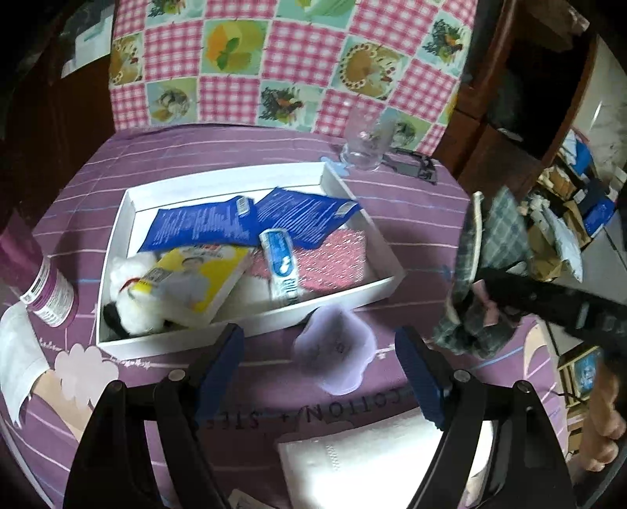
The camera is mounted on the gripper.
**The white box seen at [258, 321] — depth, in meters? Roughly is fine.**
0.16 meters.

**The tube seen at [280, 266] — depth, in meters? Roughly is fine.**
0.21 meters.

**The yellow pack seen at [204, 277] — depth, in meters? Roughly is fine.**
0.16 meters.

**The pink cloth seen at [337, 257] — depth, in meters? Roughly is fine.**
0.22 meters.

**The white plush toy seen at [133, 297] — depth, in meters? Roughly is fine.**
0.13 meters.

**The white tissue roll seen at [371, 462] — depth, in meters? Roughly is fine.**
0.10 meters.

